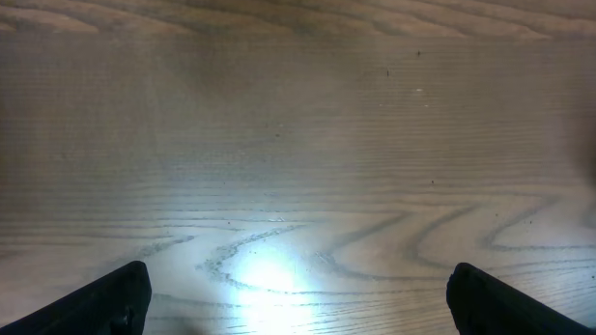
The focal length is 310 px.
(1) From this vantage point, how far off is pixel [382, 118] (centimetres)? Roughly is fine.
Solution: 32 cm
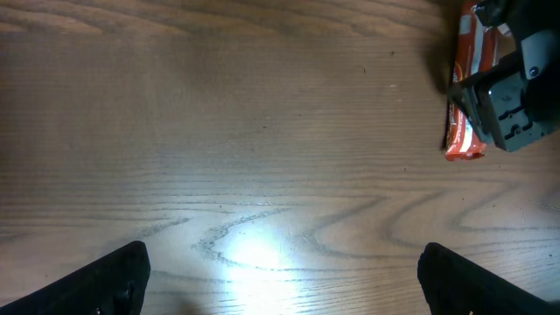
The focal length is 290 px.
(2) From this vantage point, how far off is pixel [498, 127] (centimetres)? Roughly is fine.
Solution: 24 cm
